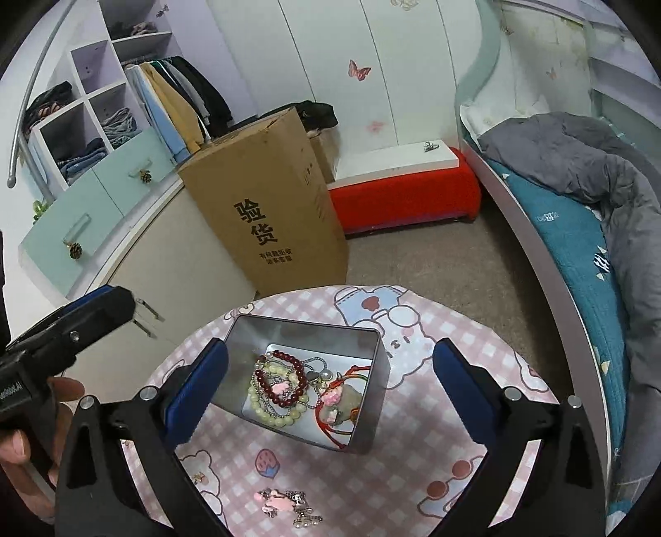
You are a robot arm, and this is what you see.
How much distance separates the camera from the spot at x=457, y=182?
Roughly 108.6 centimetres

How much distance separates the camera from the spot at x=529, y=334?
Roughly 76.8 centimetres

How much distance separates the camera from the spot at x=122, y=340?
Roughly 55.1 centimetres

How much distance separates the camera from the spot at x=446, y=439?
Roughly 16.0 centimetres

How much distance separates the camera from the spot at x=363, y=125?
Roughly 126.8 centimetres

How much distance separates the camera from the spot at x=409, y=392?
Roughly 20.2 centimetres

